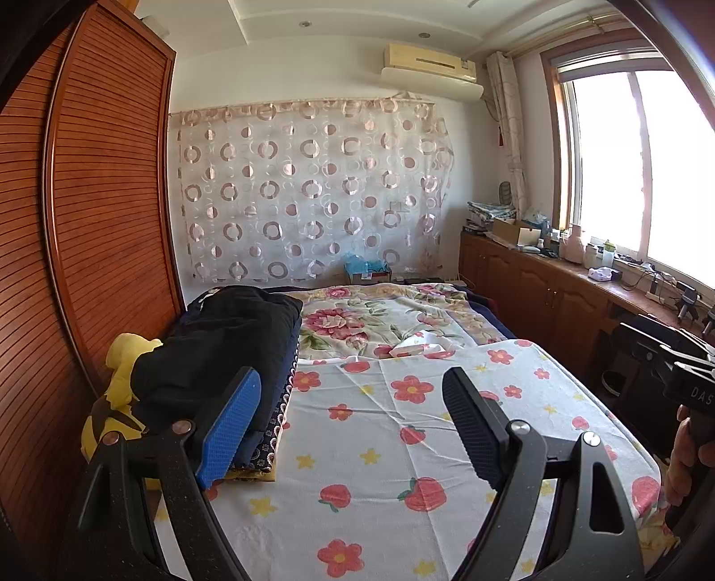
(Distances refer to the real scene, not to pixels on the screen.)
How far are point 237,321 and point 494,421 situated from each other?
13.04 inches

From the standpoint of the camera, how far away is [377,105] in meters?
1.696

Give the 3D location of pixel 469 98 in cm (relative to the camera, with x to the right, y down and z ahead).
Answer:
(98.3, -166.9, 166.9)

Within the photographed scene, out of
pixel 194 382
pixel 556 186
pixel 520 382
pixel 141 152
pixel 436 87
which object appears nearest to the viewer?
pixel 194 382

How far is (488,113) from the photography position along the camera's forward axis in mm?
1789

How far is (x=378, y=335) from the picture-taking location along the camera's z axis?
1070mm

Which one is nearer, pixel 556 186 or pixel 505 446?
pixel 505 446

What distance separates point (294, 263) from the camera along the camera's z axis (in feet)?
6.819

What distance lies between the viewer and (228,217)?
186.2 centimetres

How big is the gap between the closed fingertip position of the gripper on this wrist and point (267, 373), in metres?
0.210

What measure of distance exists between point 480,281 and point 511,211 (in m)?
0.622

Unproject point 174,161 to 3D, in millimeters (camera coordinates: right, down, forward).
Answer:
(-1348, -1067, 1604)

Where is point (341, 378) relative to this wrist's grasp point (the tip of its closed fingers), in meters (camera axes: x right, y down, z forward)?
(-0.015, 0.091, 0.307)

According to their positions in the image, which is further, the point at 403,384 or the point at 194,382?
the point at 403,384

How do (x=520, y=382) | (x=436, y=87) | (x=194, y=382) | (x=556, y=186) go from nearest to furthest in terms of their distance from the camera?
(x=194, y=382)
(x=520, y=382)
(x=556, y=186)
(x=436, y=87)

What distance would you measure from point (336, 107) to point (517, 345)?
6.443 ft

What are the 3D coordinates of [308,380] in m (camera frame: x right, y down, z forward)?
(-0.068, 0.129, 0.434)

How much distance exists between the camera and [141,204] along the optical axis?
31.74 inches

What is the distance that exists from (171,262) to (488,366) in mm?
1291

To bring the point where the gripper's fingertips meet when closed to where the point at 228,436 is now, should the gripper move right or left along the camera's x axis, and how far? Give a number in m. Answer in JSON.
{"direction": "left", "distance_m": 0.041}

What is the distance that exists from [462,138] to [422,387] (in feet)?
7.339

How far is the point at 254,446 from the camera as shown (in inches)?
9.31

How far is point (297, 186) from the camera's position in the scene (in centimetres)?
186.4

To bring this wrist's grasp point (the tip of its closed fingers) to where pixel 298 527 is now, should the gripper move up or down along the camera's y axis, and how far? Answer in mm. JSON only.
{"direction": "down", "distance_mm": 190}

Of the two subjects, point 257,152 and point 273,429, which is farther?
point 257,152

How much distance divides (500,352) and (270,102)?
2093 millimetres

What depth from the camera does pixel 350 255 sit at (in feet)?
6.957
